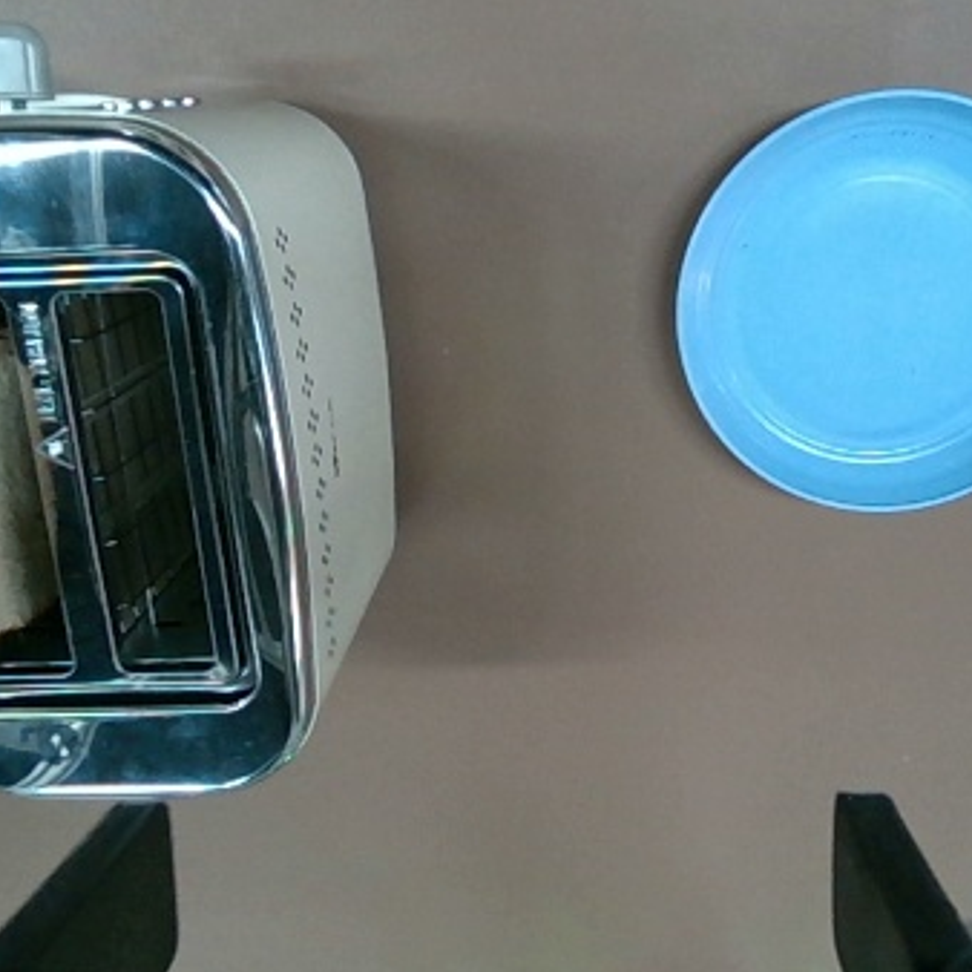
Prompt: relative to the blue plate at x=895, y=271, is the toaster left or right in the picture?
A) right
B) left
Response: B)

Prompt: Should the gripper be moved down or up in the picture so that it moves away from the toaster?
A) up
B) down
Response: B)

Prompt: Is the blue plate at x=895, y=271 a place that the toaster reaches by moving closer to the camera or farther from the camera?
A) farther
B) closer
Response: A)

Prompt: Considering only vertical motion in the image, which direction moves the gripper away from the blue plate at x=895, y=271?
A) up
B) down
Response: B)

